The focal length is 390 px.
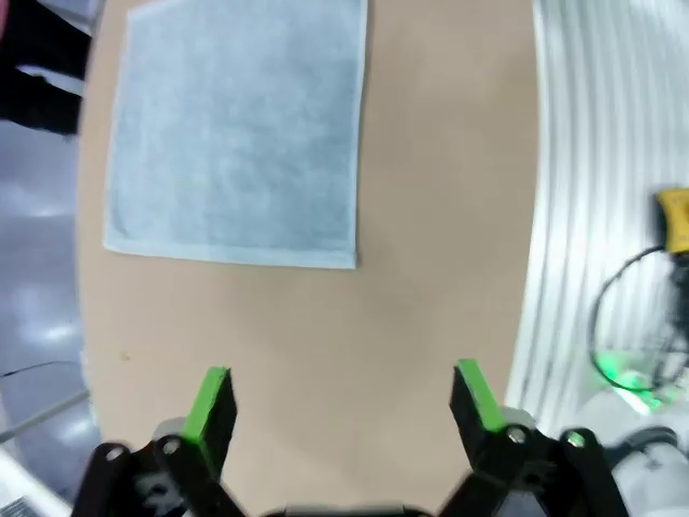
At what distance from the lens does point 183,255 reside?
438mm

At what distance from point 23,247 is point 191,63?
7.540 ft

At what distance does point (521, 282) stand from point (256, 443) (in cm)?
36.5

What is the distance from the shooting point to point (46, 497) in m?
0.718

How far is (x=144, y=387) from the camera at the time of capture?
49.3 cm

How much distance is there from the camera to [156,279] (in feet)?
1.495

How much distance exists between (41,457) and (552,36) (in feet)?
12.369

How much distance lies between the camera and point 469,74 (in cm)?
33.0

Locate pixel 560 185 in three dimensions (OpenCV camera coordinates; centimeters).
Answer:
(27.7, -10.3, 44.3)

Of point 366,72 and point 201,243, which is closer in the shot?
point 366,72

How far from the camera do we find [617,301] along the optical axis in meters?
0.440

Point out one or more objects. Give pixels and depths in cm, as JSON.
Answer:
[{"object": "flat towel", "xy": [242, 129], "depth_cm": 39.5}]

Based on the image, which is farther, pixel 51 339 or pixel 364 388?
pixel 51 339

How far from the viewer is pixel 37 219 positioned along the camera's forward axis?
174.6 cm

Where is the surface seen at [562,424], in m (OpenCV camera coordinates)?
(0.320, 0.234, 0.479)

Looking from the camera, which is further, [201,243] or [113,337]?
[113,337]

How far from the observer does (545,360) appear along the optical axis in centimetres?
47.9

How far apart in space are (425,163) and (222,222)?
0.743 feet
